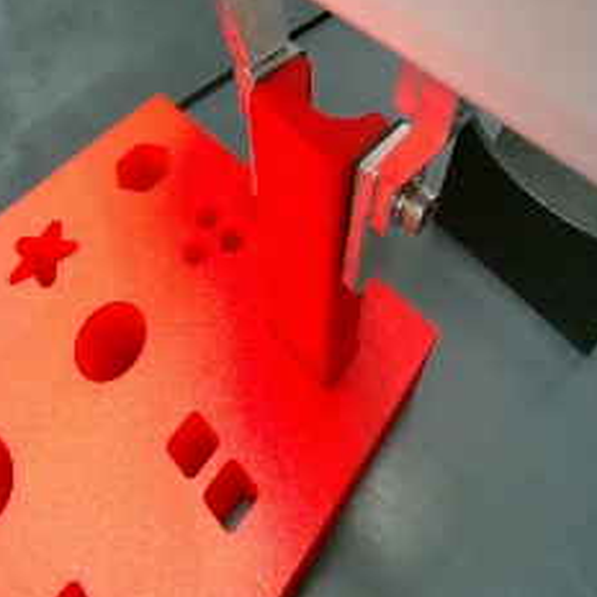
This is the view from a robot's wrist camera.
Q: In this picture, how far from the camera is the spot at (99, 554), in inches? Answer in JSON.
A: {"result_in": 6.0}
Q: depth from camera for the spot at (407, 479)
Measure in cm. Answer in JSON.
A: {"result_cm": 21.5}
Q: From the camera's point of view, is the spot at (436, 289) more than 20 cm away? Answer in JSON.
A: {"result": true}
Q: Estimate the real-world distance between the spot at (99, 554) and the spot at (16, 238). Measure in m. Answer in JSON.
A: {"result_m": 0.146}
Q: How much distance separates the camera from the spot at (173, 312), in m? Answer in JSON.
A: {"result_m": 0.201}
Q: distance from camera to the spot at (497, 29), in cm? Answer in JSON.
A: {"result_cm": 6.1}
